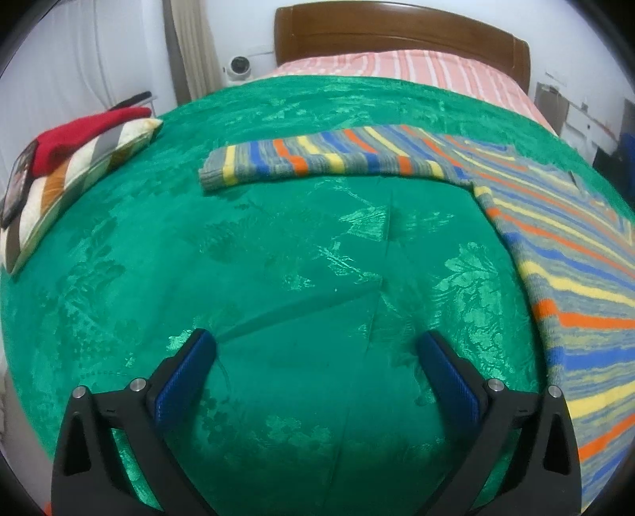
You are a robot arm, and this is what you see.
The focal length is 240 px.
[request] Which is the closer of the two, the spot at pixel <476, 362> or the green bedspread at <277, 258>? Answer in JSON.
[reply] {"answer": "spot at pixel <476, 362>"}
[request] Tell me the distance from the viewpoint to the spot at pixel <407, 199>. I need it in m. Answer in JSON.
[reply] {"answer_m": 0.154}
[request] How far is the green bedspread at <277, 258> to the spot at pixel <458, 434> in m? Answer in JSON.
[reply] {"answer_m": 0.115}
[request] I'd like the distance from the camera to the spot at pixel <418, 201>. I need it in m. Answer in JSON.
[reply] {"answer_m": 0.152}
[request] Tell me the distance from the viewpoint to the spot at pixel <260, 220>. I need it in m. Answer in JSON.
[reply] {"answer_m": 0.144}
